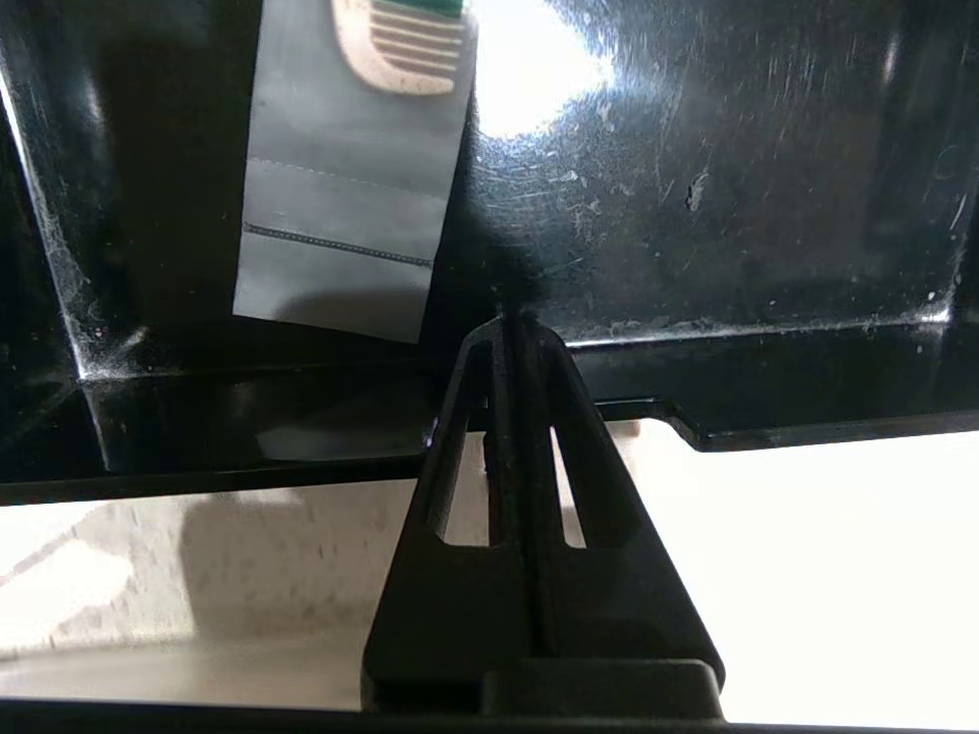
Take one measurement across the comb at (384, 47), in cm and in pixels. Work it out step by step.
Real span ≈ 2.5 cm
Endpoints: (340, 47), (462, 47)
Span in pixels = 462 - 340 = 122 px
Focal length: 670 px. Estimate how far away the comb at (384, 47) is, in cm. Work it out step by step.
Distance from the camera = focal length · real span / span in pixels = 670 · 2.5 / 122 = 13.7 cm
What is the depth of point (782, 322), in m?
0.160
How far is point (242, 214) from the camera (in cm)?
14.2
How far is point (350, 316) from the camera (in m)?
0.149
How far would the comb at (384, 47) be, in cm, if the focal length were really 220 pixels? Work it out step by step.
Distance from the camera = focal length · real span / span in pixels = 220 · 2.5 / 122 = 4.5 cm
